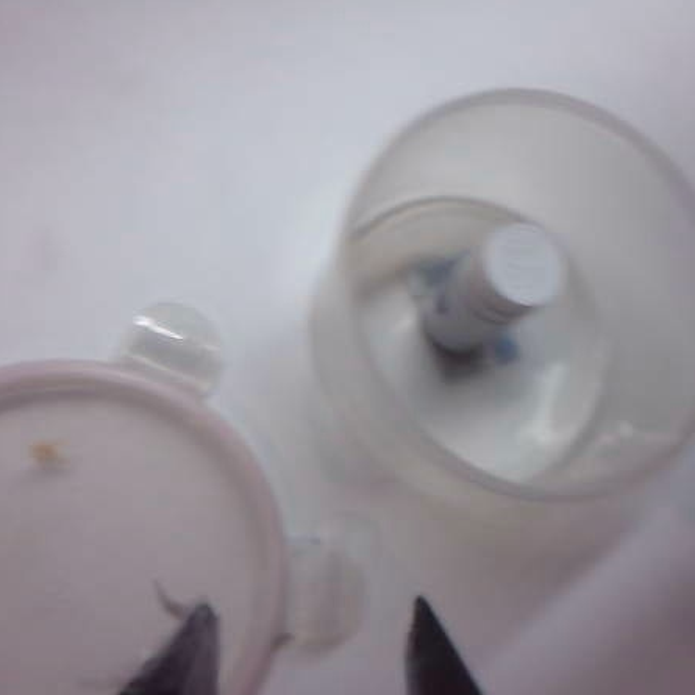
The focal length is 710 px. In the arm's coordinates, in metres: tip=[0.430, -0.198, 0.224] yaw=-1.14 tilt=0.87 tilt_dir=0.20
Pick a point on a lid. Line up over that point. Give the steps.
Lid: at (60, 541)
Spot straight below the gripper: (222, 605)
Offset right in the picture ~ -0.058 m
Offset up in the picture ~ 0.021 m
Picture right, in the arm's axes = (cos(yaw), sin(yaw)) = (cos(-1.14), sin(-1.14)) = (0.418, -0.909)
Picture up, in the arm's axes = (-sin(yaw), cos(yaw)) = (0.909, 0.418)
Move = offset right * picture right + offset up * picture up = -0.058 * (0.418, -0.909) + 0.021 * (0.909, 0.418) = (-0.005, 0.062) m
New position = tip + move = (0.430, -0.198) + (-0.005, 0.062) = (0.425, -0.136) m
Distance to move = sqrt((-0.005)**2 + 0.062**2) = 0.062 m
Lined up before moving (within 0.02 m)? 0.062 >= 0.02, so no
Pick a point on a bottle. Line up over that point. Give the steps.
Bottle: at (494, 288)
Spot straight below the gripper: (222, 605)
Offset right in the picture ~ 0.080 m
Offset up in the picture ~ 0.110 m
Picture right, in the arm's axes = (cos(yaw), sin(yaw)) = (cos(-1.14), sin(-1.14)) = (0.418, -0.909)
Picture up, in the arm's axes = (-sin(yaw), cos(yaw)) = (0.909, 0.418)
Move = offset right * picture right + offset up * picture up = 0.080 * (0.418, -0.909) + 0.110 * (0.909, 0.418) = (0.133, -0.027) m
New position = tip + move = (0.430, -0.198) + (0.133, -0.027) = (0.563, -0.225) m
Distance to move = sqrt(0.133**2 + (-0.027)**2) = 0.136 m
Lined up before moving (within 0.02 m)? 0.136 >= 0.02, so no
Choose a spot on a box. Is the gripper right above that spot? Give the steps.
Box: at (525, 299)
Spot straight below the gripper: (222, 605)
Offset right in the picture ~ 0.092 m
Offset up in the picture ~ 0.106 m
Picture right, in the arm's axes = (cos(yaw), sin(yaw)) = (cos(-1.14), sin(-1.14)) = (0.418, -0.909)
Picture up, in the arm's axes = (-sin(yaw), cos(yaw)) = (0.909, 0.418)
Move = offset right * picture right + offset up * picture up = 0.092 * (0.418, -0.909) + 0.106 * (0.909, 0.418) = (0.135, -0.039) m
New position = tip + move = (0.430, -0.198) + (0.135, -0.039) = (0.565, -0.237) m
Distance to move = sqrt(0.135**2 + (-0.039)**2) = 0.141 m
Lined up (within 0.02 m)? 0.141 >= 0.02, so no
